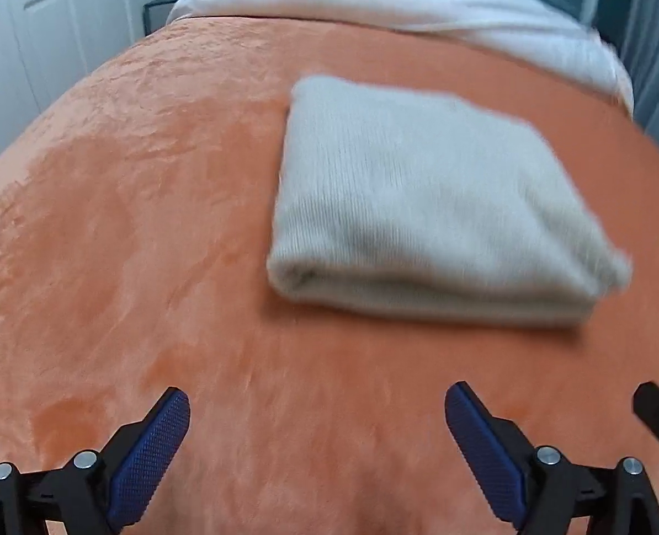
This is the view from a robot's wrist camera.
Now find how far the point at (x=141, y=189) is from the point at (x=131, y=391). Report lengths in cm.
About 18.3 cm
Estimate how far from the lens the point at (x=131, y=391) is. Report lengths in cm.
About 16.1 cm
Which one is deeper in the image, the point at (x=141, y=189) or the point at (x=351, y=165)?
The point at (x=141, y=189)
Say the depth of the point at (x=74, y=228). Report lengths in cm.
About 23.1 cm
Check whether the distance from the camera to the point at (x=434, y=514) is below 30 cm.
Yes
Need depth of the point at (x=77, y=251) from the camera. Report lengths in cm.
About 21.7 cm
